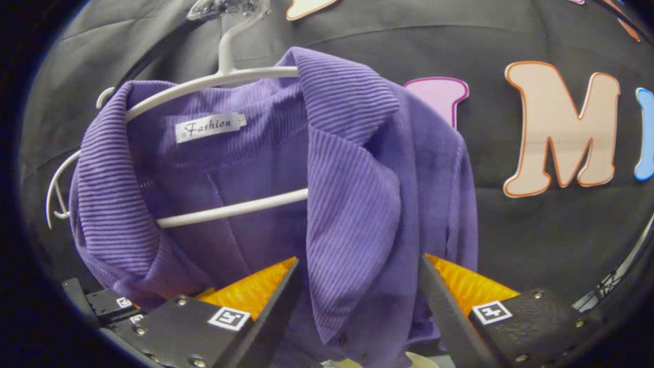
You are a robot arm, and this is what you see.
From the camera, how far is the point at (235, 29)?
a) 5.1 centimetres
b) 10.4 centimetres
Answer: b)
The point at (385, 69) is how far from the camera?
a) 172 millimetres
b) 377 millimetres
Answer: b)
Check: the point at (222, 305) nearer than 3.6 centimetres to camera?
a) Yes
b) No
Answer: b)
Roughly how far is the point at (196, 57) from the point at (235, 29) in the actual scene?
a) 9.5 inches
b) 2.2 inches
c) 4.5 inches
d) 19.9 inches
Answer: d)
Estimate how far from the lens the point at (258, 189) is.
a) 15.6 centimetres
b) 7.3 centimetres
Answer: a)
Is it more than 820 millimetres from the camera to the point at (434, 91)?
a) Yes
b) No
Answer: b)
